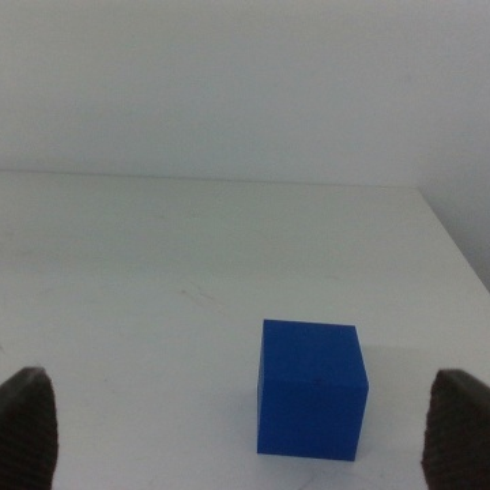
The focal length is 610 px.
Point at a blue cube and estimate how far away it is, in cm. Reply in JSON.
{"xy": [312, 388], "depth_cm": 28.6}
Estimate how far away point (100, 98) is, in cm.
61.5
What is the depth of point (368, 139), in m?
0.628
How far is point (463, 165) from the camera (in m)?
0.637
